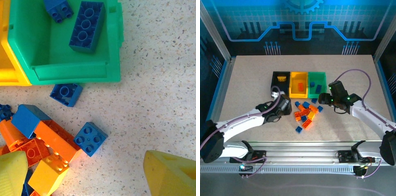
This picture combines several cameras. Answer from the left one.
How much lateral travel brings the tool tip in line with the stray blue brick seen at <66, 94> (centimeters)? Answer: 2.4 centimeters left.
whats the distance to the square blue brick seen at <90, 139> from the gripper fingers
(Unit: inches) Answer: Around 4.3 inches.
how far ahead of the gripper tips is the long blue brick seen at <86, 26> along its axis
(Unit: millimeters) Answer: Around 169 millimeters.
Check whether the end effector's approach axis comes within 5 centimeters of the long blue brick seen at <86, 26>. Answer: Nope.
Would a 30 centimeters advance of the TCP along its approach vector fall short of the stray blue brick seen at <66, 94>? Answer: Nope.
